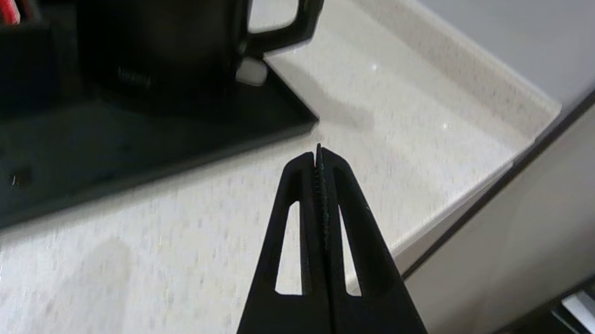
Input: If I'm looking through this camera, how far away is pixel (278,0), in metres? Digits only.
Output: 0.536
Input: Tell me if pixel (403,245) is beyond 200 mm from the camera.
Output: yes
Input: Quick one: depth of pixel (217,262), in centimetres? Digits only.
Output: 24.9
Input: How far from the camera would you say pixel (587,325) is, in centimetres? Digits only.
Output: 115.3
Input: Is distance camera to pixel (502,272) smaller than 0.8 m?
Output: yes
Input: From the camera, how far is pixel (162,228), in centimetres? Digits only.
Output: 25.4
